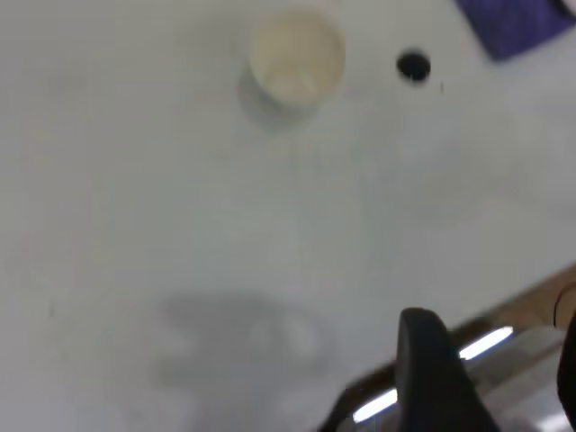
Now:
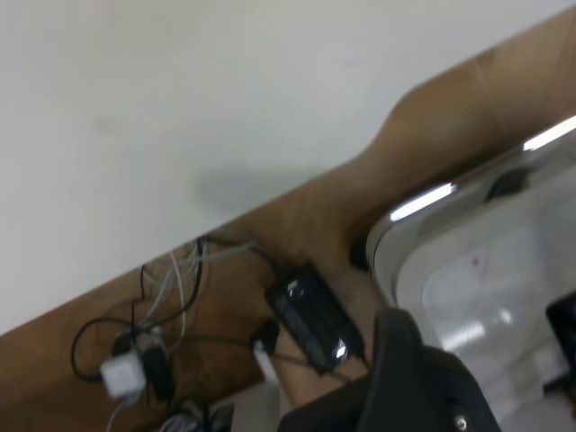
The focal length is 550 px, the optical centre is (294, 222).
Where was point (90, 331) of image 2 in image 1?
out of view
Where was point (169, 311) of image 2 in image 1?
out of view
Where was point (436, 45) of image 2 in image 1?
[365, 357]
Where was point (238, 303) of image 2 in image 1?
out of view
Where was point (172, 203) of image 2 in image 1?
out of view
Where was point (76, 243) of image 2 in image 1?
out of view
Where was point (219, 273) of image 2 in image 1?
out of view
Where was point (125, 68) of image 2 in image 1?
[152, 382]
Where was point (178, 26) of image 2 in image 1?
[190, 351]
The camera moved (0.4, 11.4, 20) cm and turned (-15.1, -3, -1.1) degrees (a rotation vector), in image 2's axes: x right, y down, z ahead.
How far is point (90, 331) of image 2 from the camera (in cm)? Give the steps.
Same point in image 1: out of view, so can't triangulate
Depth by eye ≈ 100.7 cm
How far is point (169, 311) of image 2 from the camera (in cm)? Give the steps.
Same point in image 1: out of view, so can't triangulate
Depth by eye ≈ 100.6 cm
